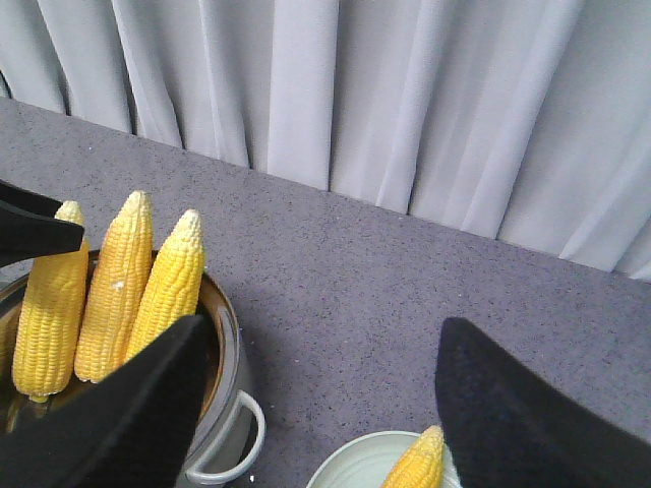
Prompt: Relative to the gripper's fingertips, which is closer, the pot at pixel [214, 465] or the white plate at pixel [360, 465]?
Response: the pot

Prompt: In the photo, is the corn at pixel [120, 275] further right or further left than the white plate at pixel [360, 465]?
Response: left

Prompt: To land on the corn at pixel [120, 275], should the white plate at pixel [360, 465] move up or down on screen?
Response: up

